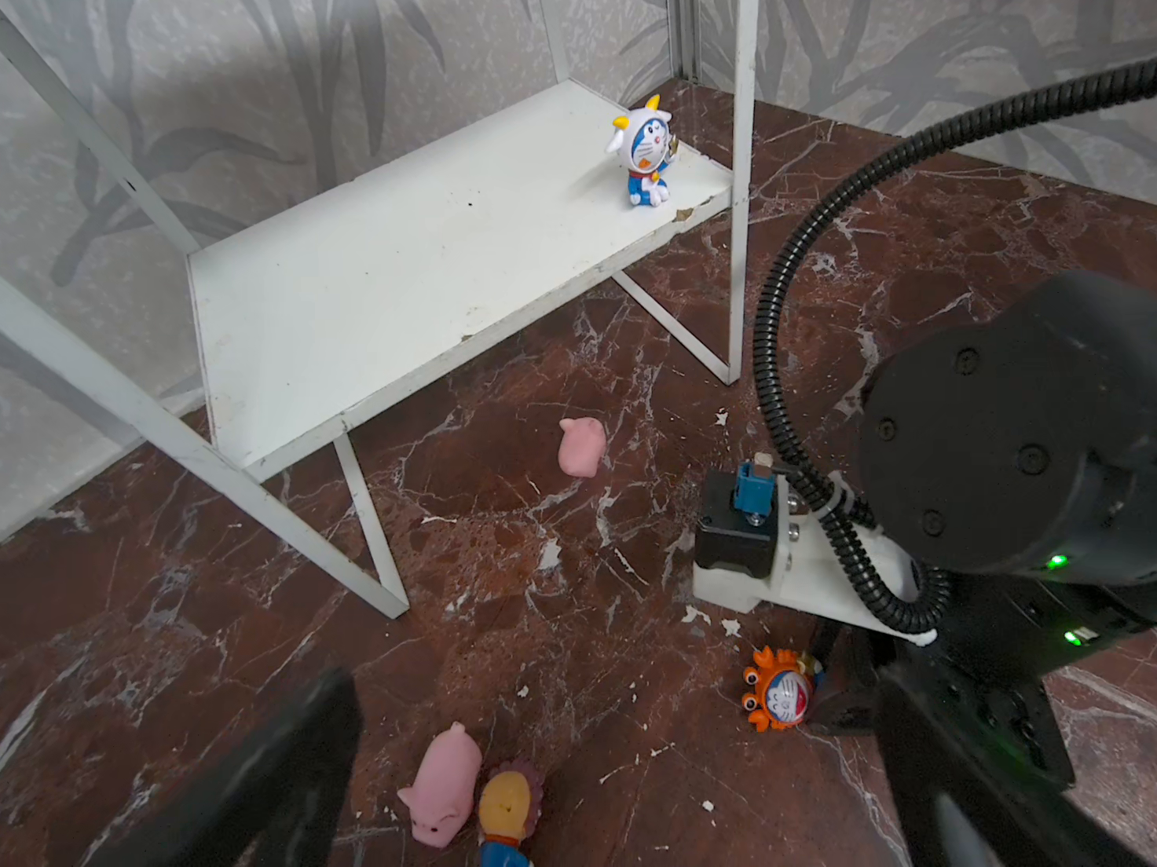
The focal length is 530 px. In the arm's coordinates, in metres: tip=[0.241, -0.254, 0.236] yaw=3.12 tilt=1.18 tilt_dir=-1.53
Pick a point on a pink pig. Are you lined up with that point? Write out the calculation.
Pink pig: at (439, 799)
Where the gripper would land, going straight down: (677, 818)
Gap right in the picture: about -0.118 m
Gap up in the picture: about 0.007 m
Picture right, in the arm's axes = (cos(yaw), sin(yaw)) = (cos(3.12), sin(3.12)) = (-1.000, 0.022)
Picture up, in the arm's axes = (-sin(yaw), cos(yaw)) = (-0.022, -1.000)
Move = gap right * picture right + gap up * picture up = -0.118 * (-1.000, 0.022) + 0.007 * (-0.022, -1.000) = (0.118, -0.010) m
Target = tip + move = (0.241, -0.254) + (0.118, -0.010) = (0.359, -0.264) m
Distance to move = sqrt(0.118^2 + (-0.010)^2) = 0.118 m
Lined up (within 0.02 m)? 0.118 >= 0.02, so no
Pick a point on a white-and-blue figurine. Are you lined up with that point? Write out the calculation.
White-and-blue figurine: at (643, 138)
Where the gripper would land, going straight down: (677, 818)
Gap right in the picture: about 0.013 m (measured in the arm's xy plane; from this camera angle, the point appears left of the landing spot)
Gap up in the picture: about 0.243 m
Picture right, in the arm's axes = (cos(yaw), sin(yaw)) = (cos(3.12), sin(3.12)) = (-1.000, 0.022)
Picture up, in the arm's axes = (-sin(yaw), cos(yaw)) = (-0.022, -1.000)
Move = gap right * picture right + gap up * picture up = 0.013 * (-1.000, 0.022) + 0.243 * (-0.022, -1.000) = (-0.018, -0.243) m
Target = tip + move = (0.241, -0.254) + (-0.018, -0.243) = (0.223, -0.497) m
Distance to move = sqrt((-0.018)^2 + (-0.243)^2) = 0.244 m
Lined up (within 0.02 m)? 0.244 >= 0.02, so no
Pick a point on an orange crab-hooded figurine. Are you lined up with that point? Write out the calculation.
Orange crab-hooded figurine: at (779, 678)
Where the gripper would land, going straight down: (677, 818)
Gap right in the picture: about 0.058 m
Gap up in the picture: about 0.050 m
Picture right, in the arm's axes = (cos(yaw), sin(yaw)) = (cos(3.12), sin(3.12)) = (-1.000, 0.022)
Picture up, in the arm's axes = (-sin(yaw), cos(yaw)) = (-0.022, -1.000)
Move = gap right * picture right + gap up * picture up = 0.058 * (-1.000, 0.022) + 0.050 * (-0.022, -1.000) = (-0.059, -0.049) m
Target = tip + move = (0.241, -0.254) + (-0.059, -0.049) = (0.182, -0.303) m
Distance to move = sqrt((-0.059)^2 + (-0.049)^2) = 0.077 m
Lined up (within 0.02 m)? 0.077 >= 0.02, so no
